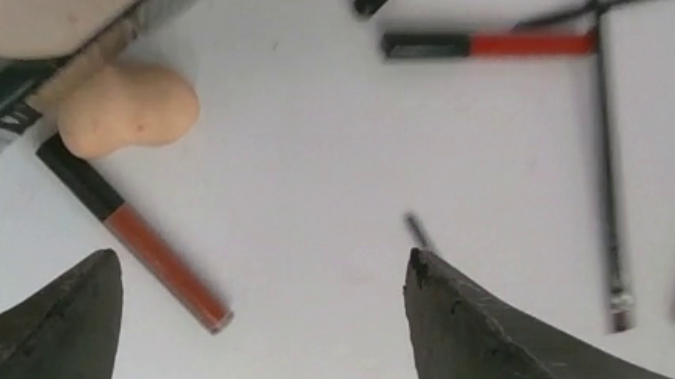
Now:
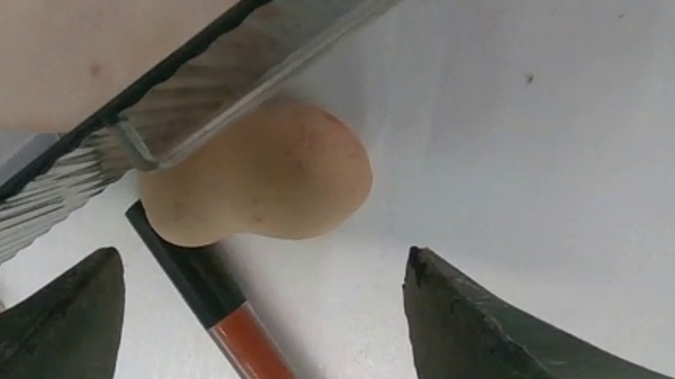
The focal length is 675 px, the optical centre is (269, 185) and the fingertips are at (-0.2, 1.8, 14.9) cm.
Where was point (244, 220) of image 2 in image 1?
[131, 131]
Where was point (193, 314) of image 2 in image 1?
[89, 211]
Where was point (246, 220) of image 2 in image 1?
[132, 130]
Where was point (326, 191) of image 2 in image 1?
[178, 112]
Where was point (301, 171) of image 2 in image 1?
[165, 98]
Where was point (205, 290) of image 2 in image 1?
[99, 192]
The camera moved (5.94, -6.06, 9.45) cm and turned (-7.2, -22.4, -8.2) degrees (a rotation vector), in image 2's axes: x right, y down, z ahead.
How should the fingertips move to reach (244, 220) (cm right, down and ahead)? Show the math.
In image 1: (131, 131)
Lens distortion: small
Corrected for the turn = (131, 131) rotated by (7.2, 22.4, 8.2) degrees = (413, 43)
Parallax in y = 43 - 220 = -177 px
Pixels from centre = 43 - 185 = -142 px
Depth = (focal length * move down - pixels from centre * move ahead) / parallax = (675 * (-6.06) - (-142) * 9.45) / (-177) = (-4090.5 - (-1341.9)) / (-177) = -2748.6 / (-177) = 15.5 cm
Right of the camera = (x - centre x) * depth / focal length = (244 - 269) * 15.5 / 675 = -0.6 cm
Down from the camera = (y - centre y) * depth / focal length = (220 - 185) * 15.5 / 675 = 0.8 cm
From the fingertips = (right, down, depth) - fingertips = (-0.6, 0.8, 15.5) - (-0.2, 1.8, 14.9) = (-0.4, -1.0, 0.6) cm
Is that point where the fingertips would close? maybe
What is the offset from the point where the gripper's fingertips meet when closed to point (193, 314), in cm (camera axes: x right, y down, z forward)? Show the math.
In image 1: (89, 211)
Lens distortion: small
Corrected for the turn = (89, 211) rotated by (7.2, 22.4, 8.2) degrees = (361, 119)
Parallax in y = 119 - 314 = -195 px
Pixels from centre = 119 - 185 = -66 px
Depth = (focal length * move down - pixels from centre * move ahead) / parallax = (675 * (-6.06) - (-66) * 9.45) / (-195) = (-4090.5 - (-623.7)) / (-195) = -3466.8 / (-195) = 17.8 cm
Right of the camera = (x - centre x) * depth / focal length = (193 - 269) * 17.8 / 675 = -2.0 cm
Down from the camera = (y - centre y) * depth / focal length = (314 - 185) * 17.8 / 675 = 3.4 cm
From the fingertips = (right, down, depth) - fingertips = (-2.0, 3.4, 17.8) - (-0.2, 1.8, 14.9) = (-1.8, 1.6, 2.9) cm
Is that point where the fingertips would close? no
